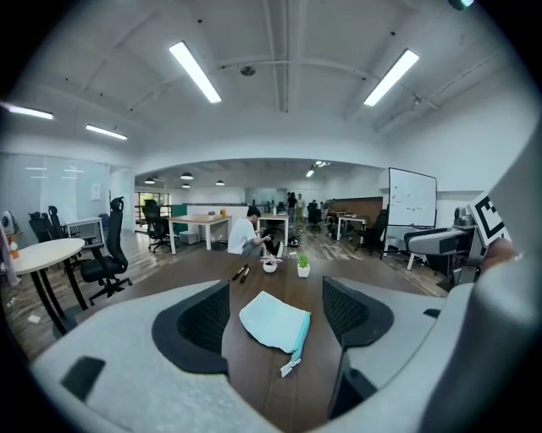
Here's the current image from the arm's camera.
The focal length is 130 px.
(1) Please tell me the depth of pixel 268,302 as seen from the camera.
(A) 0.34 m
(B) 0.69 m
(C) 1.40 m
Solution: A
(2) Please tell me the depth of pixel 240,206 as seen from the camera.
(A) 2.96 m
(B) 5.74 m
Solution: A
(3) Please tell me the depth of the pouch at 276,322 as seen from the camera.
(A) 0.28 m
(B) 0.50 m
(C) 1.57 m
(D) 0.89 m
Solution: A
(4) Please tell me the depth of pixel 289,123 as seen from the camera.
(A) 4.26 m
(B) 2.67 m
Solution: B
